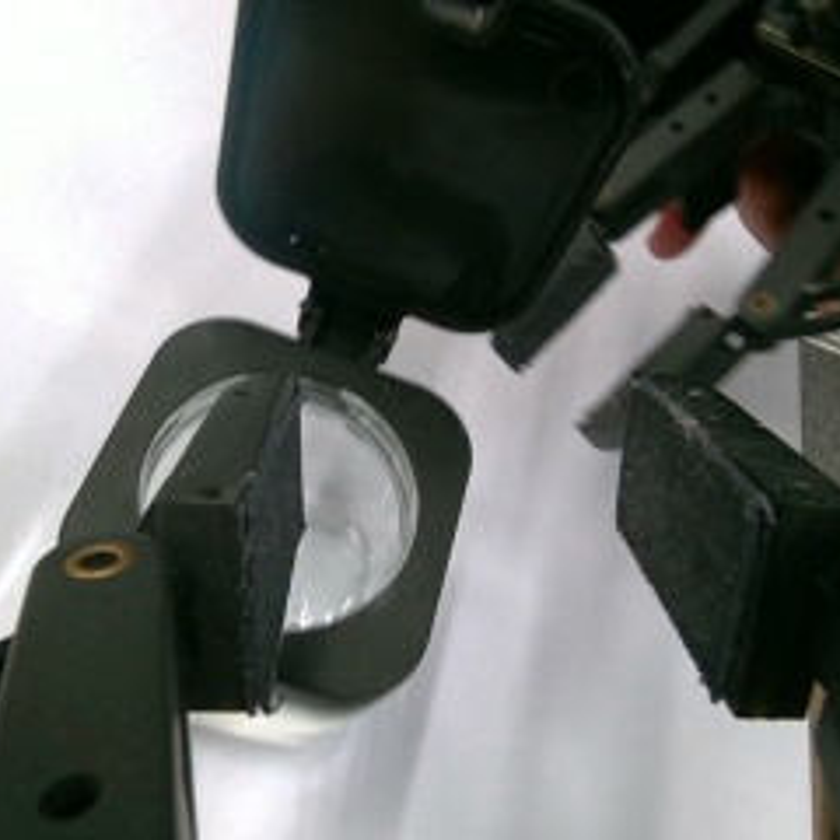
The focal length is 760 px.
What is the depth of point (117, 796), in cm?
4.8
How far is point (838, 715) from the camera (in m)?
0.071
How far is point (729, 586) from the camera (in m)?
0.078
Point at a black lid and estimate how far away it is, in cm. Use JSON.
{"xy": [421, 145], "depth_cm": 14.4}
